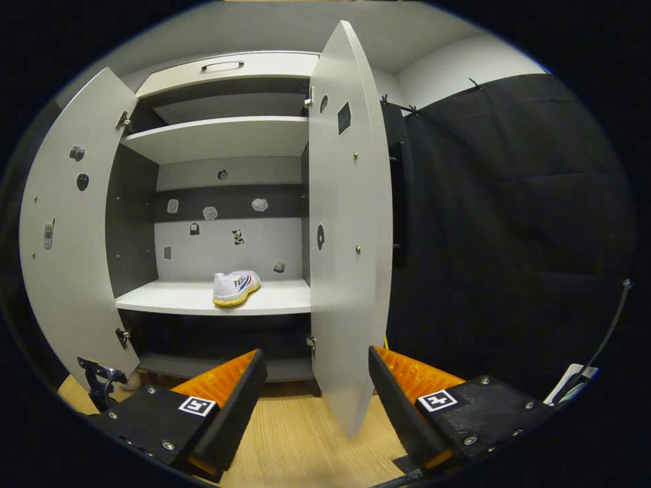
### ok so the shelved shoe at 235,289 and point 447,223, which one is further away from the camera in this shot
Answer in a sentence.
Point 447,223 sits farther back.

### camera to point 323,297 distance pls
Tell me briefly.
Approximately 33.6 cm.

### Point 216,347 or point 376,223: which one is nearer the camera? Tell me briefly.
Point 376,223, it seems.

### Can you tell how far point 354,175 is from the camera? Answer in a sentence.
I'd estimate 20.4 cm.

